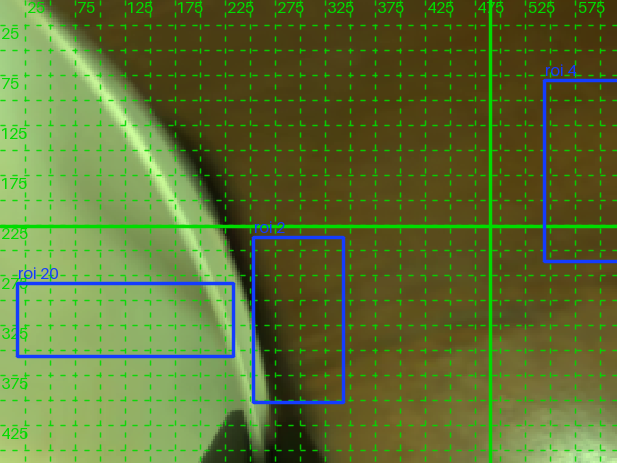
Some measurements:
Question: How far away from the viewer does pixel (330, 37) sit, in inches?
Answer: 10.4

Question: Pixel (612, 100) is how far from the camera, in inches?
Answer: 11.3

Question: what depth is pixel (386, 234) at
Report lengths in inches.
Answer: 10.1

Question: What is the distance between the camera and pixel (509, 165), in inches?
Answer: 10.7

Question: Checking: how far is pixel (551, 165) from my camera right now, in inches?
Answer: 10.8

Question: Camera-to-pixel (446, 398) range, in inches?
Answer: 9.8

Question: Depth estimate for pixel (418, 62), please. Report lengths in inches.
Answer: 10.7

